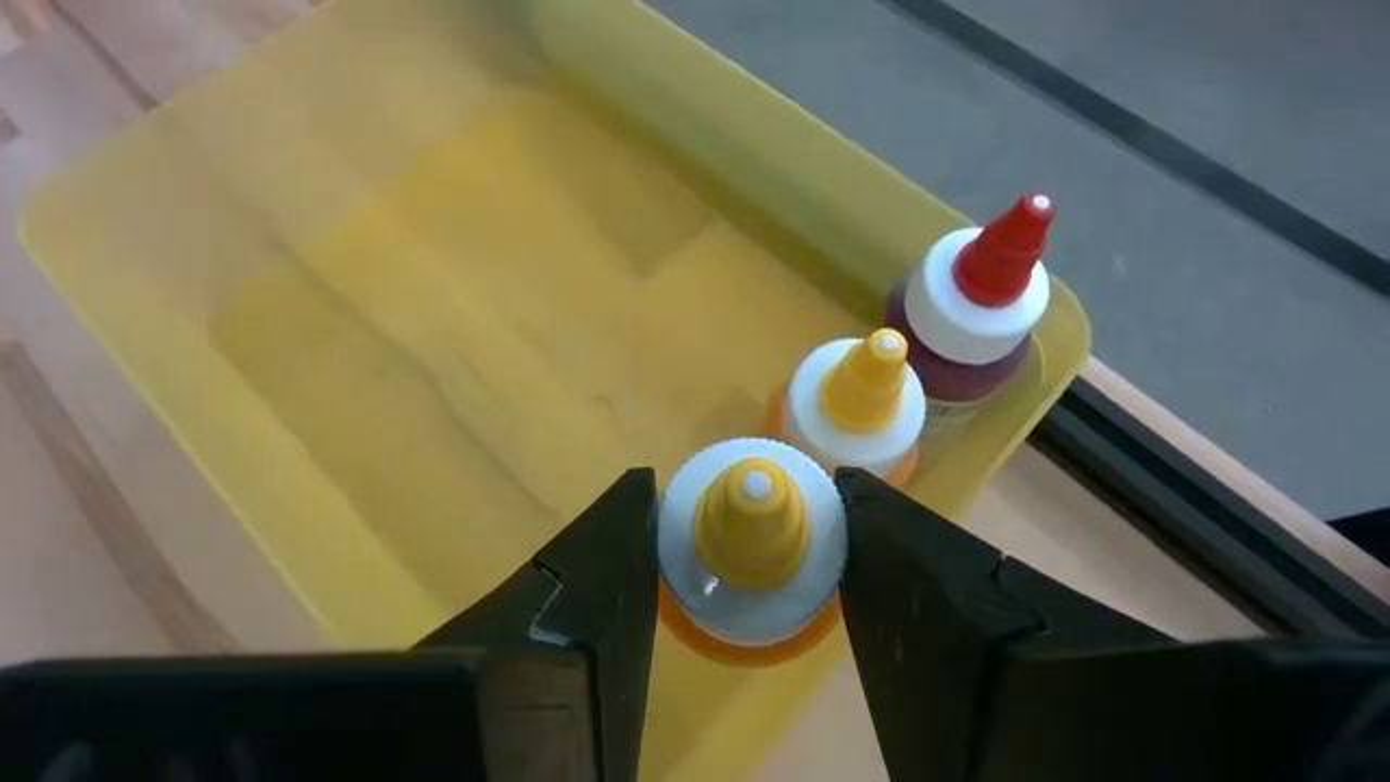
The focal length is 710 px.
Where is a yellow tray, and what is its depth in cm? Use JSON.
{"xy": [457, 261], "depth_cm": 27.2}
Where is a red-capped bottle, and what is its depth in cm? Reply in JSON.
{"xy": [967, 303], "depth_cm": 15.0}
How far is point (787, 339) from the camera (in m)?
0.25
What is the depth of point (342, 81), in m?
0.31
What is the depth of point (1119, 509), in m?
0.22
